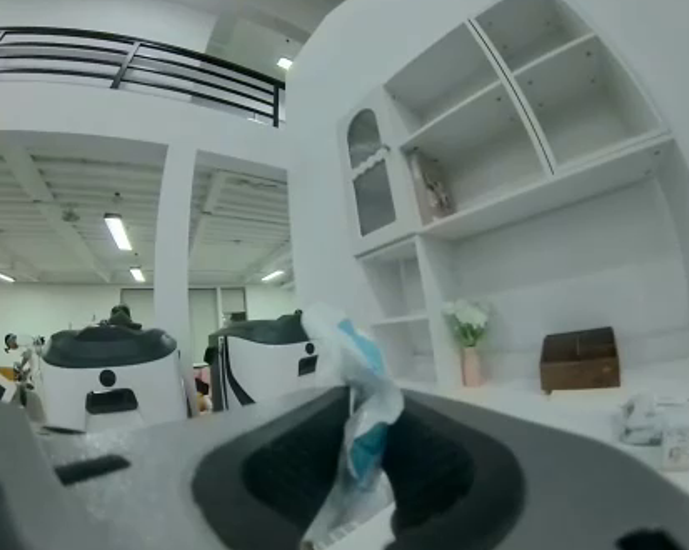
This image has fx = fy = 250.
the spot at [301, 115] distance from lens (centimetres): 185.9
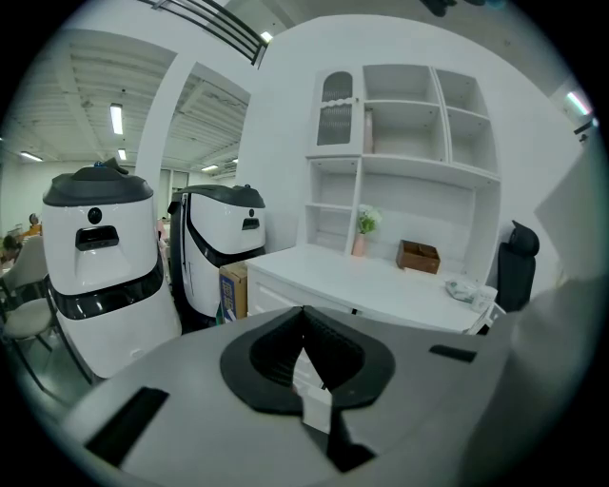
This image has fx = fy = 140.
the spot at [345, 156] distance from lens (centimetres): 61.6
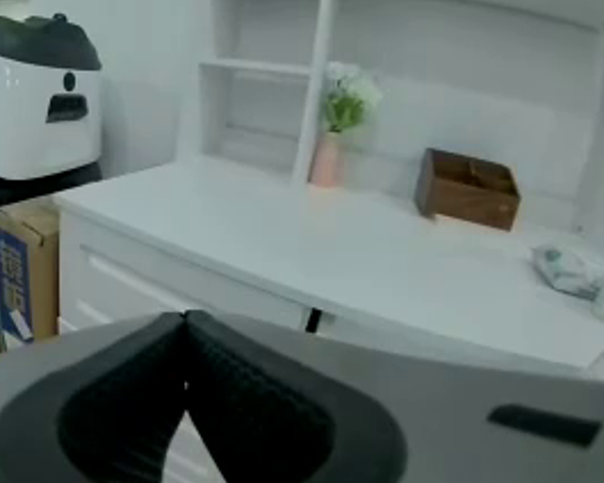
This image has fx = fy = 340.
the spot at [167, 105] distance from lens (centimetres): 93.3
